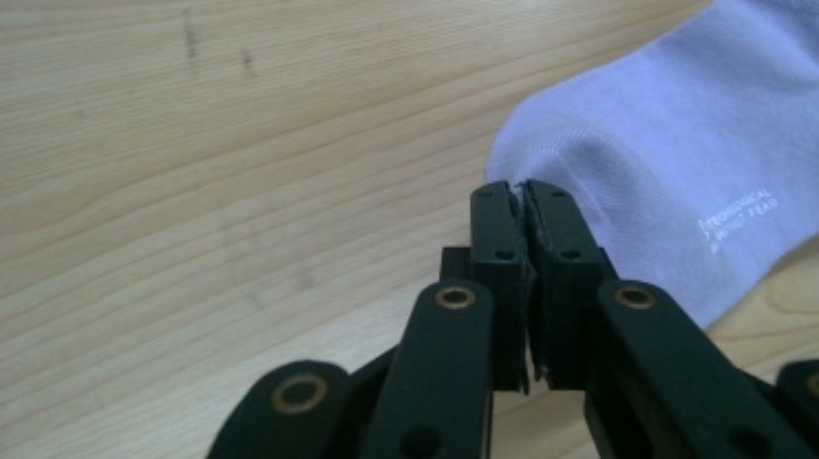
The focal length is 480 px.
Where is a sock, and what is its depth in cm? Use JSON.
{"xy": [742, 135], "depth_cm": 15.7}
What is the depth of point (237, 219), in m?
0.166
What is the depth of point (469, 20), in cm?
21.9
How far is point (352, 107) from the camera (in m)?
0.191
